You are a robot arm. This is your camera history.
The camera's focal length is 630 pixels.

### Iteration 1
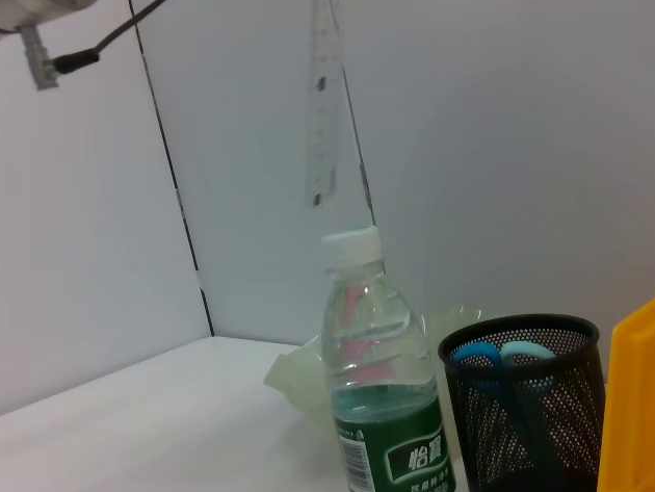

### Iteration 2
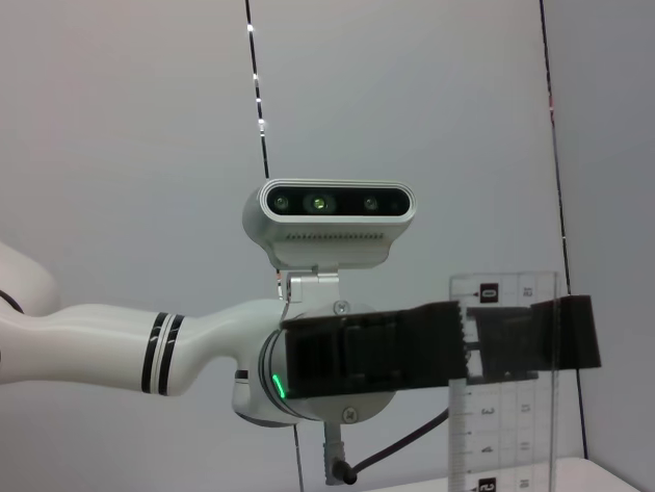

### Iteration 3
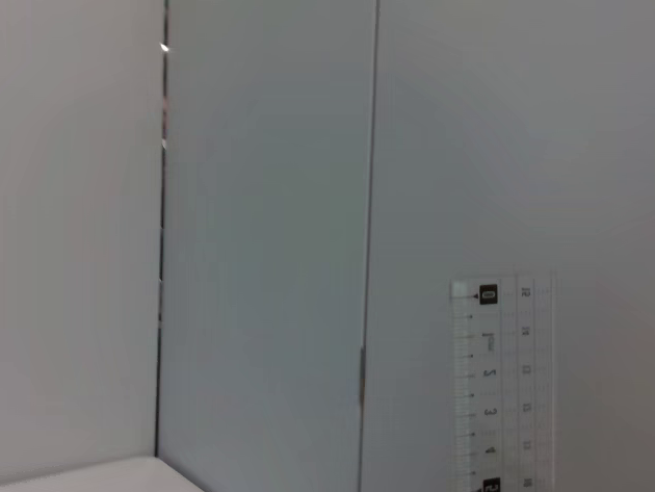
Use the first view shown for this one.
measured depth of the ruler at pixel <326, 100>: 25.9in
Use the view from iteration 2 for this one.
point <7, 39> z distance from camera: 31.3in
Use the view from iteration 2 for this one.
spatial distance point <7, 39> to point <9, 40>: 0.1in
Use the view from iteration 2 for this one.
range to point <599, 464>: 33.8in
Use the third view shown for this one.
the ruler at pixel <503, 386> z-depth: 15.8in
